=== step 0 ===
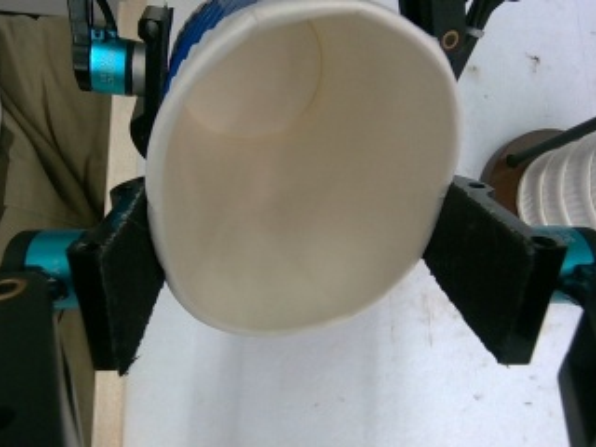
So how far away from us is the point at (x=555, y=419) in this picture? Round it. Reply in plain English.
The depth is 25 centimeters.
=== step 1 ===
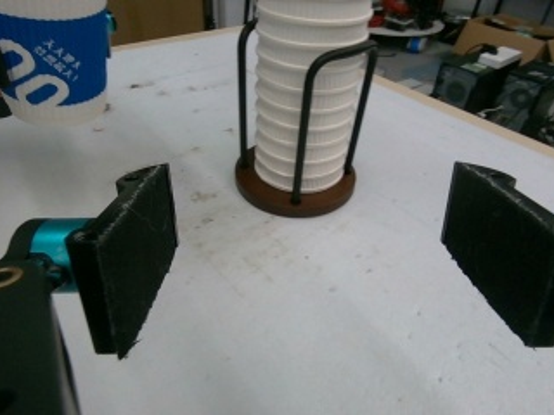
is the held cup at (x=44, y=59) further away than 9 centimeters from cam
yes
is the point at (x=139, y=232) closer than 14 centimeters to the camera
yes
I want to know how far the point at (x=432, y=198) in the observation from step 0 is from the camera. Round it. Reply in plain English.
Roughly 10 centimeters from the viewpoint.
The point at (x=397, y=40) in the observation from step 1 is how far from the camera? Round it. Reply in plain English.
278 centimeters from the camera.
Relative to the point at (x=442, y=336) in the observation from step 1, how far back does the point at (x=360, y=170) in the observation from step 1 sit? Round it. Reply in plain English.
Depth difference is 13 centimeters.
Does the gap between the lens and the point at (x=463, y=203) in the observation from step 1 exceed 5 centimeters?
yes
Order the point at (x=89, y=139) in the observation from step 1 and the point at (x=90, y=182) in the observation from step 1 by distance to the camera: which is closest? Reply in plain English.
The point at (x=90, y=182) in the observation from step 1 is closer.
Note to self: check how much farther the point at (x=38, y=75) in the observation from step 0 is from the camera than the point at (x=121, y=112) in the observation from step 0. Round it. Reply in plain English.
Estimated 7 centimeters.
